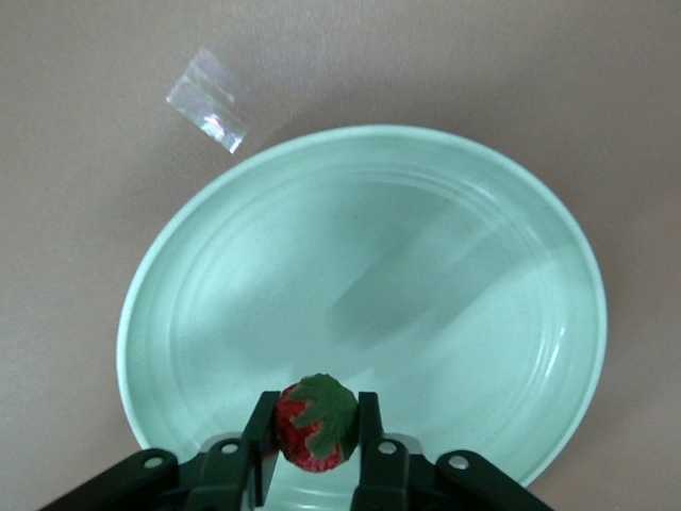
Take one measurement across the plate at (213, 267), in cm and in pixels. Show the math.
Real span ≈ 18.3 cm
Edge pixels: (132, 280), (606, 317)
Span in pixels = sqrt((606 - 132)^2 + (317 - 280)^2) = 475 px
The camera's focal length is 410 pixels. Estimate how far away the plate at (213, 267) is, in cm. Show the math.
Distance from the camera = focal length * real span / span in pixels = 410 * 18.3 / 475 = 15.8 cm
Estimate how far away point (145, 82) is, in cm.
14.8
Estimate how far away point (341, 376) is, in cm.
18.8
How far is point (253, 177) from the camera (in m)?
0.141
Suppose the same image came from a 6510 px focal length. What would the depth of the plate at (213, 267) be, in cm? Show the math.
Distance from the camera = focal length * real span / span in pixels = 6510 * 18.3 / 475 = 250.8 cm
